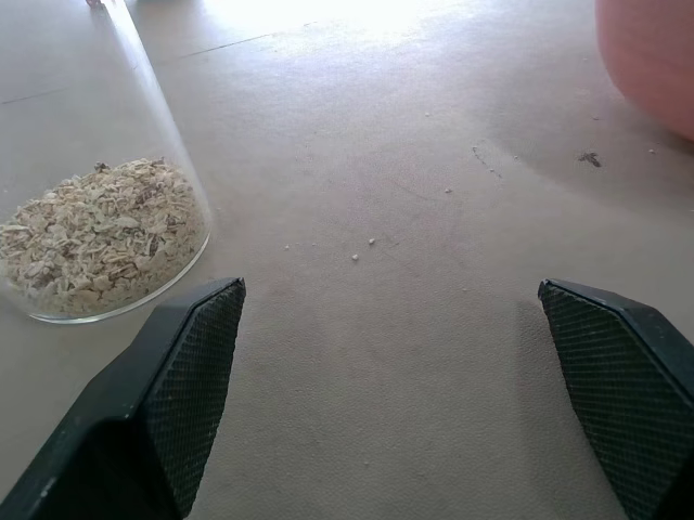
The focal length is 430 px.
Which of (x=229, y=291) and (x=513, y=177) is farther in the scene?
(x=513, y=177)

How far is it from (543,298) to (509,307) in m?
0.020

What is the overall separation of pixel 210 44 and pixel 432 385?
254mm

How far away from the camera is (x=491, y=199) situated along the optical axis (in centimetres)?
14.1

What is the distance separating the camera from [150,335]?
0.068 meters

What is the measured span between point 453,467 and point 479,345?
30mm

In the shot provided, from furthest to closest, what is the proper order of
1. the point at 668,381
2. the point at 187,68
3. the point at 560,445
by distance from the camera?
the point at 187,68, the point at 560,445, the point at 668,381

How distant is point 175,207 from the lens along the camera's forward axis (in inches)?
5.08

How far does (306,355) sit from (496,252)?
2.45 inches

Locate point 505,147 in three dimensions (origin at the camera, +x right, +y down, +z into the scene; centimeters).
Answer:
(6.0, -4.3, 16.1)

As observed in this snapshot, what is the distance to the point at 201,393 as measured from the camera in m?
0.073

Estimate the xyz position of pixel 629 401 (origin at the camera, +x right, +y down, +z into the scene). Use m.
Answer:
(0.045, 0.023, 0.068)

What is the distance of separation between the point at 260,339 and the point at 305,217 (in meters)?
0.049

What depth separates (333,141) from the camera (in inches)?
6.90

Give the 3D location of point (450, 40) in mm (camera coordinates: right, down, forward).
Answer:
(57, -123, 237)

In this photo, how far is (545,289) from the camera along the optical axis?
0.091 meters

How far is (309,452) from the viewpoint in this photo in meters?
0.091

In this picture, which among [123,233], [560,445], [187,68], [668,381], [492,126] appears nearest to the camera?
[668,381]

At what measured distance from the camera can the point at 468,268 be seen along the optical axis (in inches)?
4.78

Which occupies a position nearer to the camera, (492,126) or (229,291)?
(229,291)

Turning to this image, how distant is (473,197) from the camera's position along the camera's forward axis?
0.469ft

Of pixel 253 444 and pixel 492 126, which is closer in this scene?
pixel 253 444

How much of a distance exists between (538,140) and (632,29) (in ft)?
0.143
